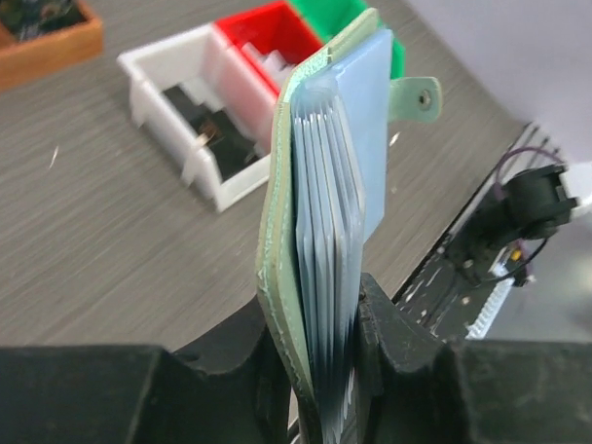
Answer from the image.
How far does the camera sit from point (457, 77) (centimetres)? Somewhere near 76.4 cm.
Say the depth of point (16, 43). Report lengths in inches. Close to 17.3 in.
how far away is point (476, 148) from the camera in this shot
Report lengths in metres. Roughly 0.708 m.
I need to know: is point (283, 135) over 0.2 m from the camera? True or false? False
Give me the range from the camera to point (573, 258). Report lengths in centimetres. The camera is 69.4 cm from point (573, 258).
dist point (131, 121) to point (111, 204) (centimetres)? ~10.7 cm
